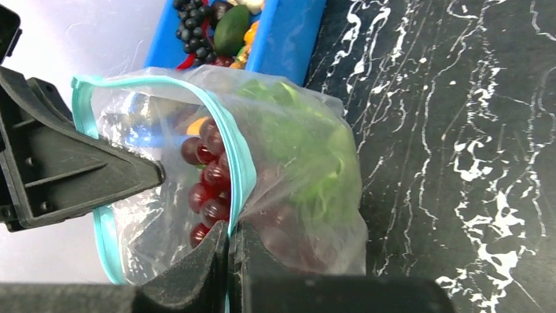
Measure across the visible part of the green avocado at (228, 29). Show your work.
True size ≈ 5.0 cm
Opposite edges: (216, 26), (244, 34)
Apparent size = √((244 − 216)² + (34 − 26)²) = 29 px
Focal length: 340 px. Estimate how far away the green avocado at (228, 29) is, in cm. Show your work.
Depth = focal length × true size / apparent size = 340 × 5.0 / 29 = 58.6 cm
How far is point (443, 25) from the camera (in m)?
0.378
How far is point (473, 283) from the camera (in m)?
0.292
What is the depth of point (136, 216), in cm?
22.1
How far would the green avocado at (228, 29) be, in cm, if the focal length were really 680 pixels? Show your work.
Depth = focal length × true size / apparent size = 680 × 5.0 / 29 = 117.2 cm
